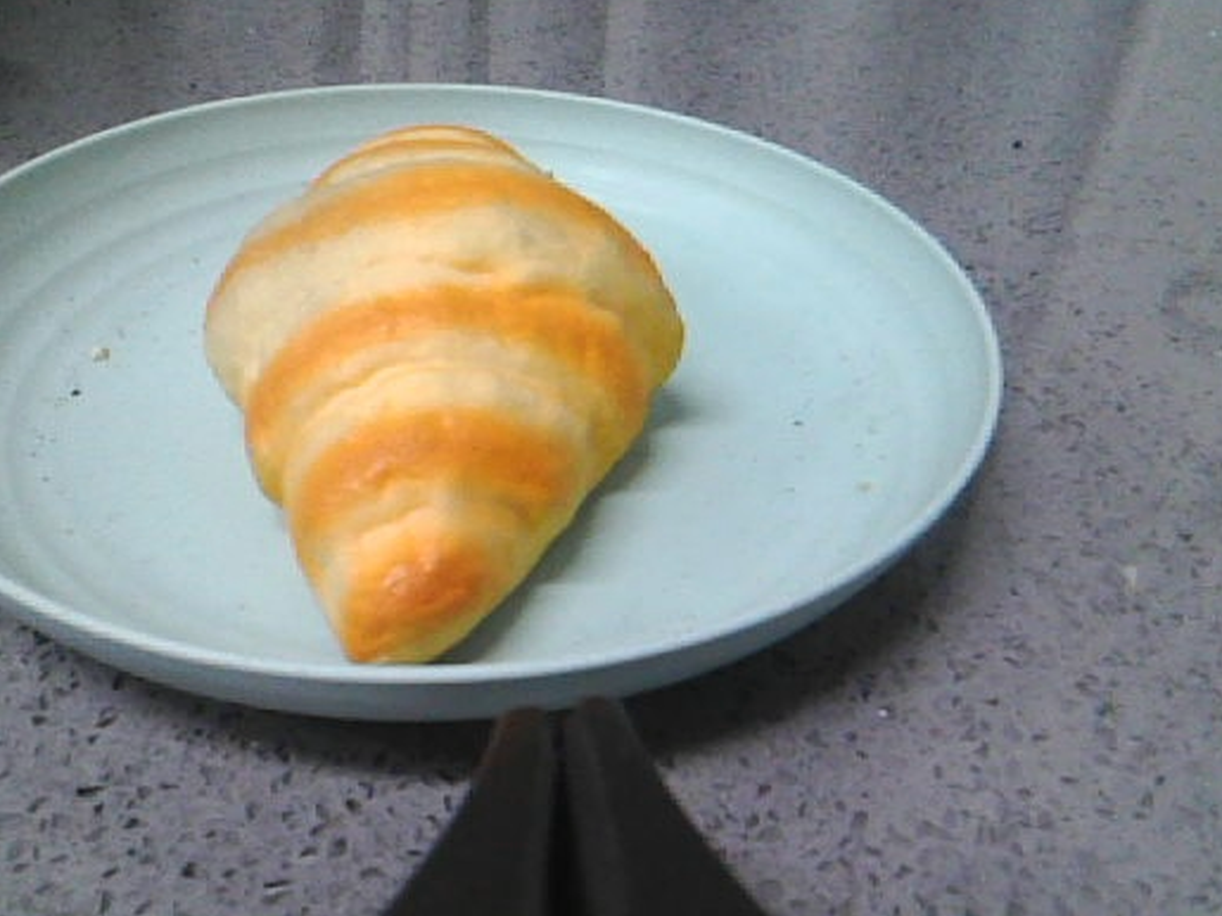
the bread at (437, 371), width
It's about 7.5 cm across.
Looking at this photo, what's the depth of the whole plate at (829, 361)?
Roughly 24.3 cm from the viewpoint.
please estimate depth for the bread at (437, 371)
About 17.6 cm.
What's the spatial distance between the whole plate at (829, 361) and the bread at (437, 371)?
Estimated: 10.0 cm.
